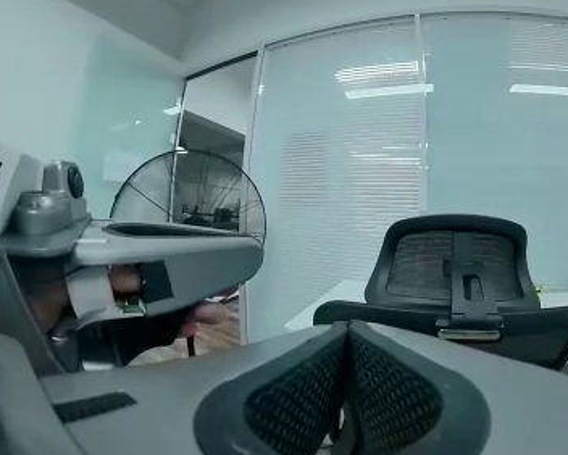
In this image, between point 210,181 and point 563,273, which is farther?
point 210,181

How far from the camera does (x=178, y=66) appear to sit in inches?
77.52

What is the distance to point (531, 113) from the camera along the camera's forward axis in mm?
703

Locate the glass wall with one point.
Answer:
(473, 128)

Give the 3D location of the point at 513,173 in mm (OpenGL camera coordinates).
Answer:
(1060, 239, -795)

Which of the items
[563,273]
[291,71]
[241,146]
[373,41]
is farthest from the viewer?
[241,146]

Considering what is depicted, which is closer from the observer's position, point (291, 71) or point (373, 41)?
point (373, 41)

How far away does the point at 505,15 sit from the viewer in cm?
67.1

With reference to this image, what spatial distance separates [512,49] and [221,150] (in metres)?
2.056

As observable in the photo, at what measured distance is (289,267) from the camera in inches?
59.04

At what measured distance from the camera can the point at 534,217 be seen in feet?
2.468

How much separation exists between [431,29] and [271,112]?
111.4 centimetres

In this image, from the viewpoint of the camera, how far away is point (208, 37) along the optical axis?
1.846 meters

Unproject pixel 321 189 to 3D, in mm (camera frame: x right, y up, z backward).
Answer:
(211, 214, -1358)

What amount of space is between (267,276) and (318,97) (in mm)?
1165

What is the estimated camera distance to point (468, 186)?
0.929 m

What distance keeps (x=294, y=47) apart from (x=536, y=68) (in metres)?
1.487

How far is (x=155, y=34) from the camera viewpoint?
6.012 feet
